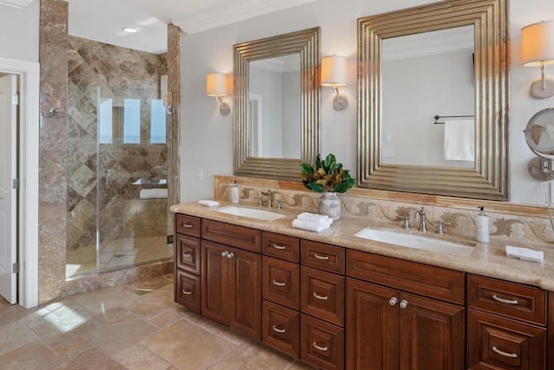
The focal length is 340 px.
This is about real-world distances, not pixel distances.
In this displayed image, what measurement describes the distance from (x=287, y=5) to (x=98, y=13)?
2.06m

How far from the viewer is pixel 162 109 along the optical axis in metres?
4.05

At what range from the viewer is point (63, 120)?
3169 millimetres

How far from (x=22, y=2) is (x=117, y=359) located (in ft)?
9.71

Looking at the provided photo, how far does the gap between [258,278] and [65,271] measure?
6.90ft

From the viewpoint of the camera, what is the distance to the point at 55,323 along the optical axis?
2.79 meters

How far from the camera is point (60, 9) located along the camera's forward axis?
308 centimetres

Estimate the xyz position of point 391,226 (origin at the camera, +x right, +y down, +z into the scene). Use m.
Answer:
(0.76, 0.28, 2.30)

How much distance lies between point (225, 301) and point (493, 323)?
68.2 inches

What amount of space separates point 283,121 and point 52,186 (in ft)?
7.20

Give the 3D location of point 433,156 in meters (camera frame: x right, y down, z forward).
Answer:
(1.01, -0.18, 2.23)

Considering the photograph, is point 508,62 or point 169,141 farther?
point 169,141

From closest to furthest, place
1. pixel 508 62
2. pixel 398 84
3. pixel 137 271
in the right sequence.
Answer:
pixel 508 62, pixel 398 84, pixel 137 271

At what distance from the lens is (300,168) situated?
281cm

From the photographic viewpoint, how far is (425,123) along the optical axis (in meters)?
2.25

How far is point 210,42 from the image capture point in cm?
337

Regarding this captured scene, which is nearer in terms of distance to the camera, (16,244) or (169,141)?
(16,244)

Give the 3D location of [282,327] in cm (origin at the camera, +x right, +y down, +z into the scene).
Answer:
(4, 94, 230)

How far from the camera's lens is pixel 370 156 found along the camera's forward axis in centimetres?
245

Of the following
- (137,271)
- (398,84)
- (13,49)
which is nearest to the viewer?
(398,84)

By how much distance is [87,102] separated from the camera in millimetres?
4414

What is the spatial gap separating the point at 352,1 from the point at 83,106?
362 centimetres

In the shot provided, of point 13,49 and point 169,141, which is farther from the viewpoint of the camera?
point 169,141
